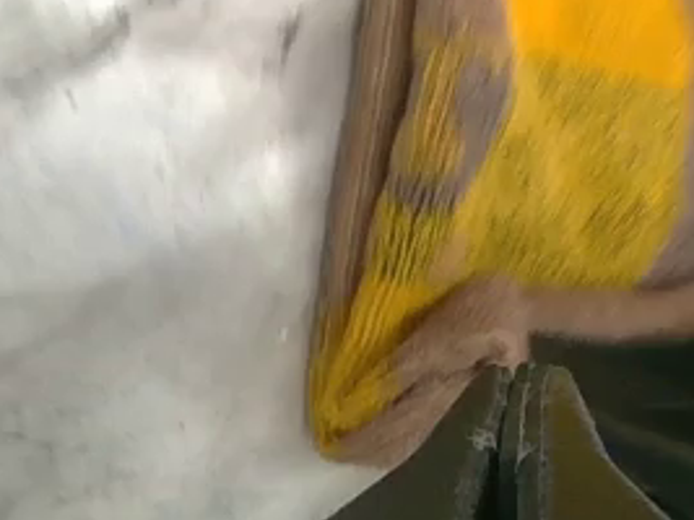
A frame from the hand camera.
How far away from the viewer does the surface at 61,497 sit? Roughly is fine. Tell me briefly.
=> I'd say 193mm.
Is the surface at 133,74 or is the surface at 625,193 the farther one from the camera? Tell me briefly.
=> The farther one is the surface at 625,193.
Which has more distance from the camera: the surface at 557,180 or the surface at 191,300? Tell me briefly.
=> It would be the surface at 557,180.
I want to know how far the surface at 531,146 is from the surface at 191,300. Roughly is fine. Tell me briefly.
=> Close to 75mm.
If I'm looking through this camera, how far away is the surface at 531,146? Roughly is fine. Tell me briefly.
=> 228mm, roughly.
